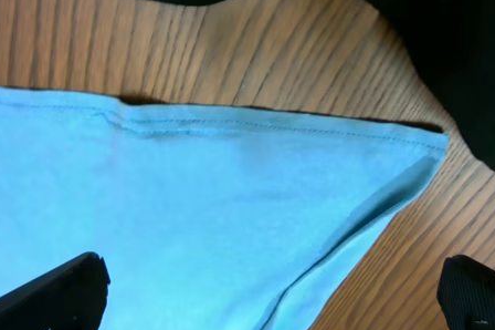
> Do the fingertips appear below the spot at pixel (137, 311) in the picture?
No
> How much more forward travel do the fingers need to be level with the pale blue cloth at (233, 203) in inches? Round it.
5 inches
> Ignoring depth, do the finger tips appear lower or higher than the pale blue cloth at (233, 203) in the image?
Lower
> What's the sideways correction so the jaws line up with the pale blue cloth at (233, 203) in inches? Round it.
Left by 1 inch
